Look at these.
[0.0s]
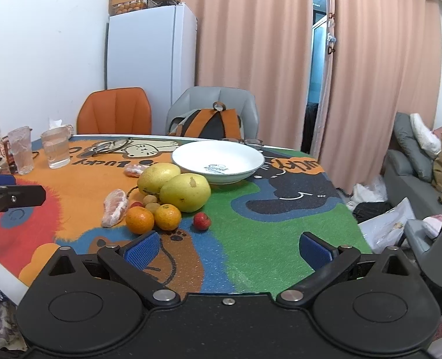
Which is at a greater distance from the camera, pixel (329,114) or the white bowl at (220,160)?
pixel (329,114)
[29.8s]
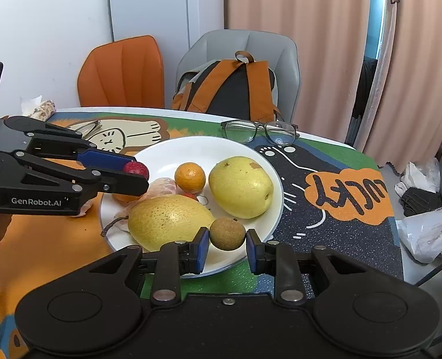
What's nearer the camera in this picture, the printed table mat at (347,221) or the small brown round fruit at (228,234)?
small brown round fruit
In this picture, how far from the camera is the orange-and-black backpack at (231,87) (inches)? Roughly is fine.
25
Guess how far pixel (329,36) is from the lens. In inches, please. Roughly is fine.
38
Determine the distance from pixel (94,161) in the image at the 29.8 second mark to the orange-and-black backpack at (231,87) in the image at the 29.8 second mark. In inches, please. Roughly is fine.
22
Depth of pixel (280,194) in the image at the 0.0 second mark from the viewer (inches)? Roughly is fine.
16
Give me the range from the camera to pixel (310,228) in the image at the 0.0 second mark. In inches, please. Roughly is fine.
13
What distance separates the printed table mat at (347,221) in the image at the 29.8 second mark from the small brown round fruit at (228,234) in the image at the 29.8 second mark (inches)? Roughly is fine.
7
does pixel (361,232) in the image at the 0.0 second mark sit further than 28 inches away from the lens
no
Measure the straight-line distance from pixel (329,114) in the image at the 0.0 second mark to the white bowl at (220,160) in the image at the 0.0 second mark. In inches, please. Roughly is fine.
56
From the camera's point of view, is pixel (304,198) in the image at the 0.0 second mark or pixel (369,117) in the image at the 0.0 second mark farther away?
pixel (369,117) in the image at the 0.0 second mark
